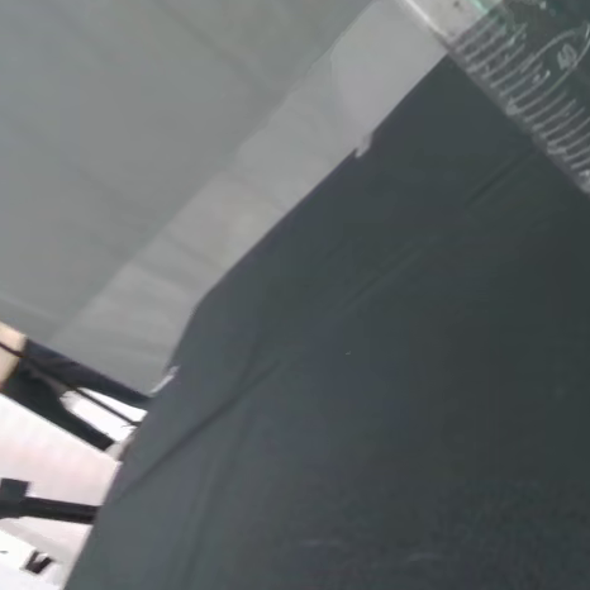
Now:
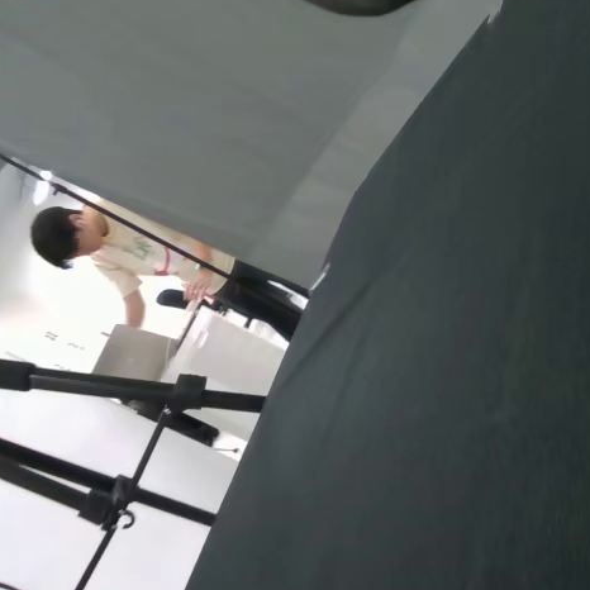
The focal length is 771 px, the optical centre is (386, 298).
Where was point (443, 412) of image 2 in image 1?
[350, 539]
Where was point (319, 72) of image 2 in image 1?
[157, 164]
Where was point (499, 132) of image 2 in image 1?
[383, 264]
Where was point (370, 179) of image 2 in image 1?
[224, 282]
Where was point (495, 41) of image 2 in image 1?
[367, 174]
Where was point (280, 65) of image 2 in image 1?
[116, 151]
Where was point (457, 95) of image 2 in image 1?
[328, 218]
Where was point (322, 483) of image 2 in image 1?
out of view
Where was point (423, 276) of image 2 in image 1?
[307, 395]
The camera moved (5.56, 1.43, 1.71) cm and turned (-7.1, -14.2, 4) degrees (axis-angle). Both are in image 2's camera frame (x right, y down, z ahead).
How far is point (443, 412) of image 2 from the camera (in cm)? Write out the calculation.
In image 1: (350, 539)
Lens distortion: small
Without the rotation = (350, 539) rotated by (7.1, 14.2, -4) degrees = (555, 436)
Disparity in x = 555 - 443 = 112 px
Pixels from centre = 555 - 386 = 169 px
Depth = (focal length * move right - pixels from centre * move ahead) / disparity = (771 * 5.56 - 169 * 1.71) / 112 = (4286.76 - 288.99) / 112 = 3997.77 / 112 = 35.7 cm
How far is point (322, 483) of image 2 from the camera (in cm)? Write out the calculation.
In image 1: out of view, so can't triangulate
Estimated depth ≈ 47.1 cm
